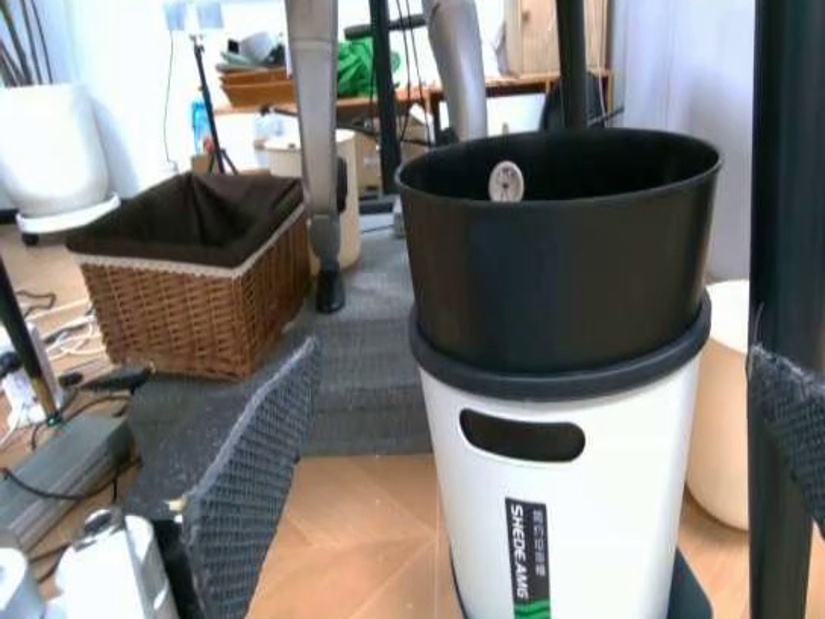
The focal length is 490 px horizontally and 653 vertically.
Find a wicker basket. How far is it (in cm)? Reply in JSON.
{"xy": [190, 278], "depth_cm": 91.8}
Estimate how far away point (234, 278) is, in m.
0.92
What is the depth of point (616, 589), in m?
0.36
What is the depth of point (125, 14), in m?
2.25
